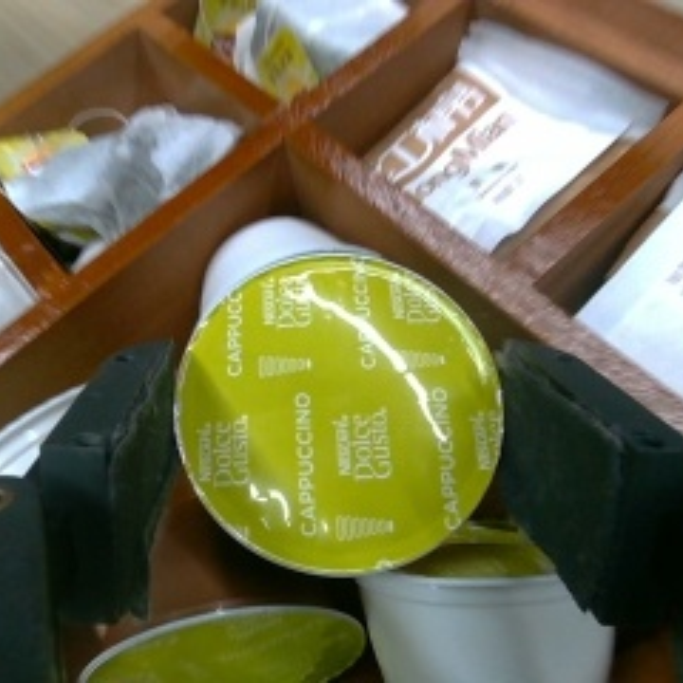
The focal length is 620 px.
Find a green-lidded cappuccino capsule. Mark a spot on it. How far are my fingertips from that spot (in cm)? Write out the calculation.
Where the fingertips would meet: pixel (329, 377), depth ≈ 11.2 cm
Green-lidded cappuccino capsule: pixel (337, 411), depth ≈ 8.8 cm
Ahead = object depth - fingertip depth = 8.8 - 11.2 = -2.4 cm
Right of the fingertips ≈ -0.1 cm
Down from the fingertips ≈ 0.3 cm
Straight-line distance = sqrt(ahead^2 + right^2 + down^2) = sqrt((-2.4)^2 + (-0.1)^2 + 0.3^2) = 2.4 cm
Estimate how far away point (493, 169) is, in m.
0.14
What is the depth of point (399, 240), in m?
0.13
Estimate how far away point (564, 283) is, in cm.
12.1
